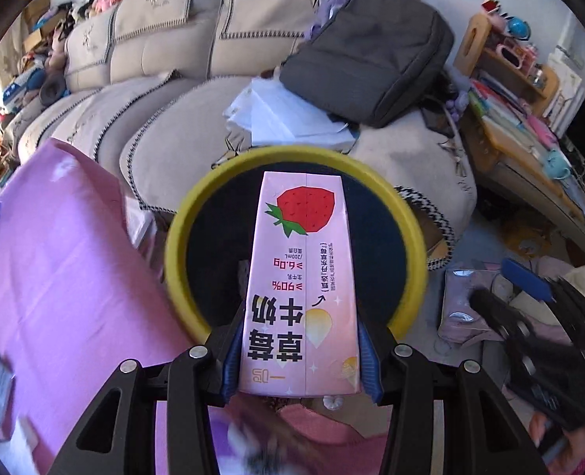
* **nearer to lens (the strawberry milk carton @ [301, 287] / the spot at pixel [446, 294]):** strawberry milk carton @ [301, 287]
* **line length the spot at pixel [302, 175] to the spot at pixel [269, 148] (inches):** 5.2
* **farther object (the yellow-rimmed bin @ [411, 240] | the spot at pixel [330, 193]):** yellow-rimmed bin @ [411, 240]
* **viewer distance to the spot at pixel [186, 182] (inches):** 21.6
